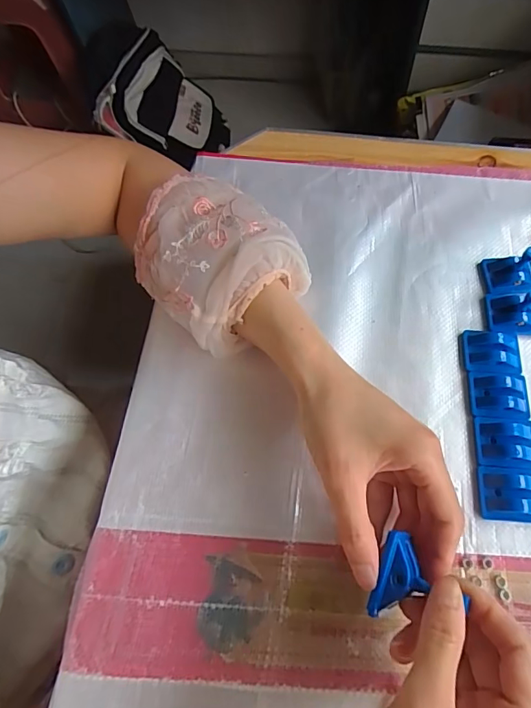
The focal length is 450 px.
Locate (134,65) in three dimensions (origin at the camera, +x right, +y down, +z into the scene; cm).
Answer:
(-35.6, -79.5, 117.3)

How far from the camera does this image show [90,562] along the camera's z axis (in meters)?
0.326

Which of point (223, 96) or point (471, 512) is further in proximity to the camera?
point (223, 96)

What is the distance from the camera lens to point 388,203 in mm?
398

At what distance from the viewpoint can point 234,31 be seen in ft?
4.222

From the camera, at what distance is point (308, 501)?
324mm

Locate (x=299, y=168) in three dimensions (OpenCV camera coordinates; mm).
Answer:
(35, -185, 420)

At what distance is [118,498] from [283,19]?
1.398m

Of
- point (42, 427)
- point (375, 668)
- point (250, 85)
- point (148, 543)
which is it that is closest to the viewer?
point (375, 668)

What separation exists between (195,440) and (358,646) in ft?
0.537

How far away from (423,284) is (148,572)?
291 mm

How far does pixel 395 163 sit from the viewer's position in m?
0.414

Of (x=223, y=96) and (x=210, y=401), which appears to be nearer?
(x=210, y=401)

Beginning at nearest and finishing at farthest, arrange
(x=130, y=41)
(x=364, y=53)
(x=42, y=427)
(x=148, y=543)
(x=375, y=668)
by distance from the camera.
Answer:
(x=375, y=668)
(x=148, y=543)
(x=42, y=427)
(x=130, y=41)
(x=364, y=53)

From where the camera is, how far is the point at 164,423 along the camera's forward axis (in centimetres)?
34.6

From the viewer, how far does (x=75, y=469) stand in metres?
0.435

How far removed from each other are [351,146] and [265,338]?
0.797ft

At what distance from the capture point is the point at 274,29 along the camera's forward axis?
1.260m

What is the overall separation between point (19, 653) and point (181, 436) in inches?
9.08

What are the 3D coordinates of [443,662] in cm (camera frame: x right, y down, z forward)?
(8.3, 13.7, 21.7)

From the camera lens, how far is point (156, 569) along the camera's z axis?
0.318 m

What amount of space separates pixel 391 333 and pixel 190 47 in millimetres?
1542
